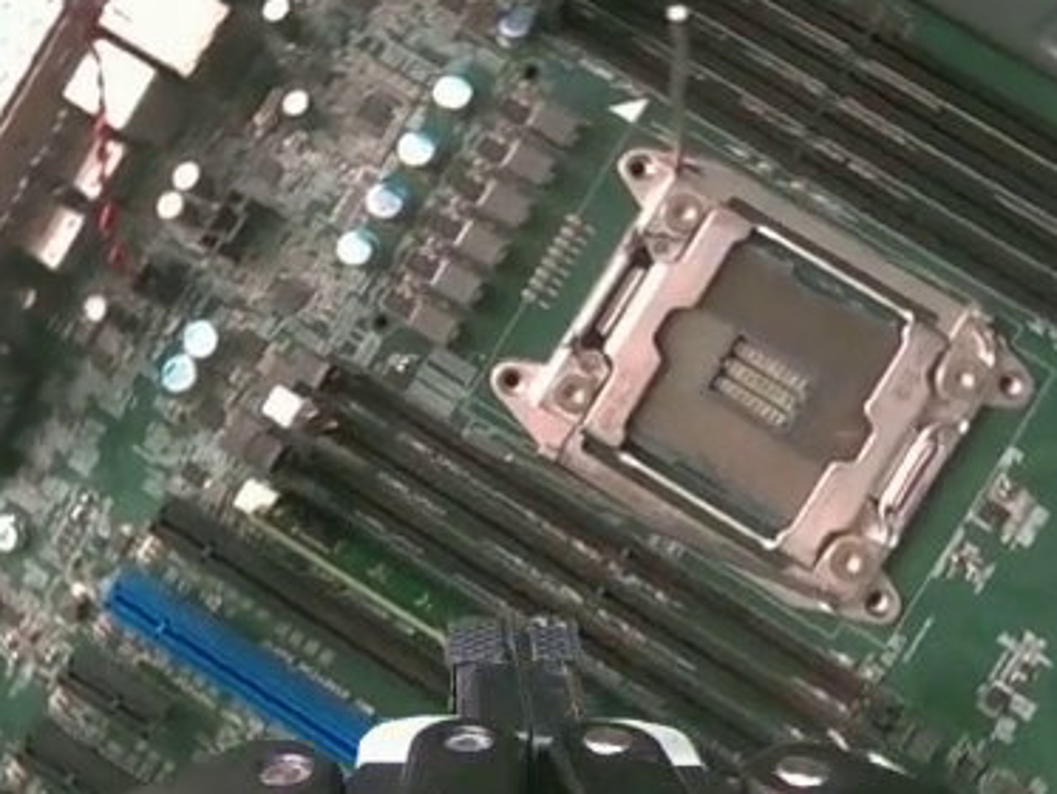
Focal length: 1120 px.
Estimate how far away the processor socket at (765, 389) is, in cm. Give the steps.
Physical span ≈ 8.4 cm
Endpoints: (595, 288), (928, 487)
Span in pixels = sqrt((928 - 595)^2 + (487 - 288)^2) = 388 px
Depth = focal length * physical span / span in pixels = 1120 * 8.4 / 388 = 24.2 cm
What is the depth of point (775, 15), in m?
0.250
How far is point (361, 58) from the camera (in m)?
0.259
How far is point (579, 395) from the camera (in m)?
0.247
